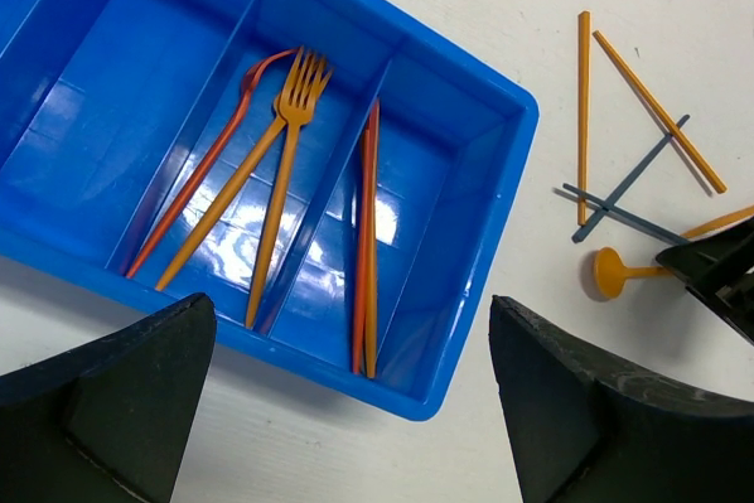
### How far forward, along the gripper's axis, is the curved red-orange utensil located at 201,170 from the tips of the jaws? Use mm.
143 millimetres

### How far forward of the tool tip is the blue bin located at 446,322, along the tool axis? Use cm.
5.6 centimetres

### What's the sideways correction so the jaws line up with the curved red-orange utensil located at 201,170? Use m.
Left: 0.096 metres

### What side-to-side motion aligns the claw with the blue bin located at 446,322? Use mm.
Right: 47 millimetres

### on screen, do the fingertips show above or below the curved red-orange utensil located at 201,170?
Below

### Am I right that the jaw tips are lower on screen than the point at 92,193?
Yes

